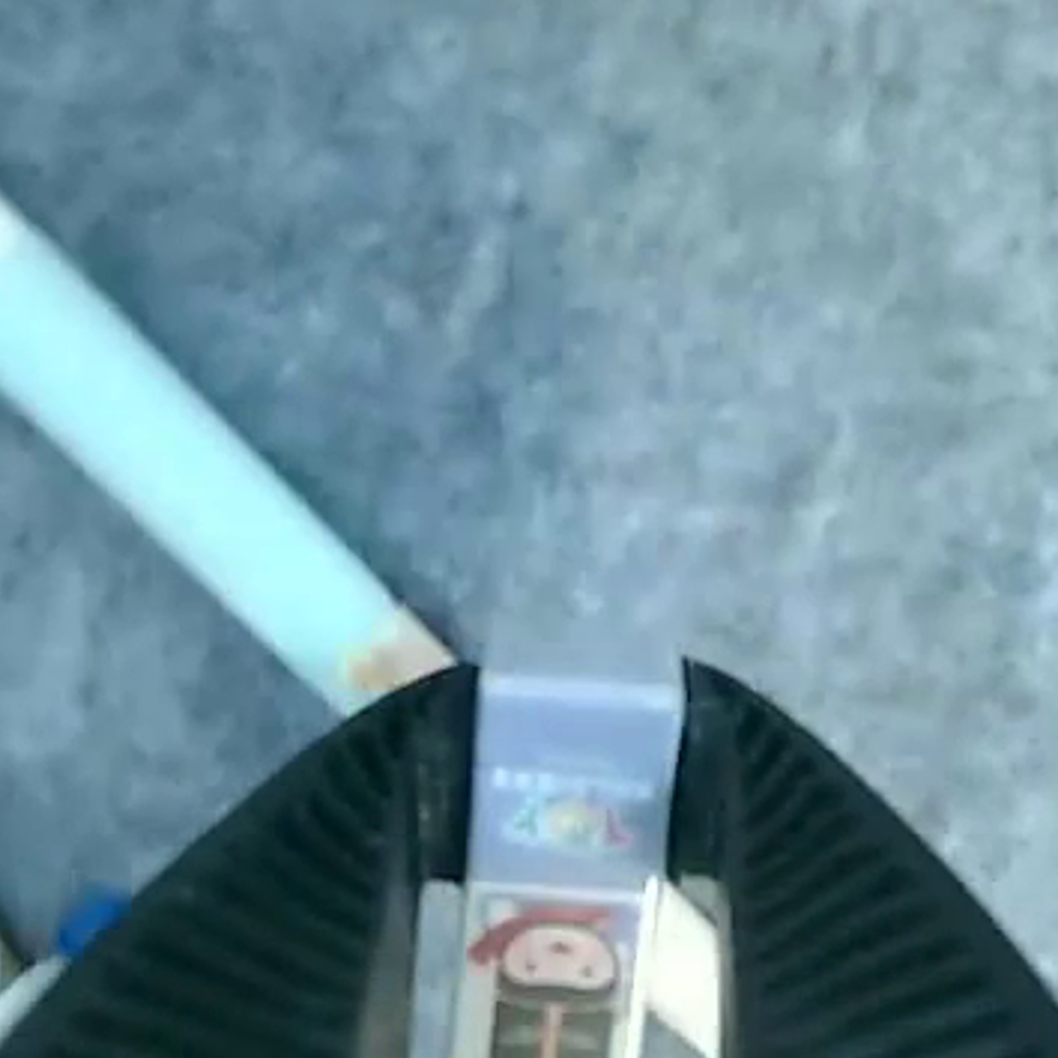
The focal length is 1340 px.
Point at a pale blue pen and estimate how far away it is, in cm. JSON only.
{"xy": [106, 437], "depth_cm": 12.4}
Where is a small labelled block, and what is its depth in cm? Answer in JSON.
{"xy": [566, 916], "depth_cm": 12.1}
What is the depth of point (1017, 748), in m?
0.153
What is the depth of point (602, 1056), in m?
0.126
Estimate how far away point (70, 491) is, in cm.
13.9
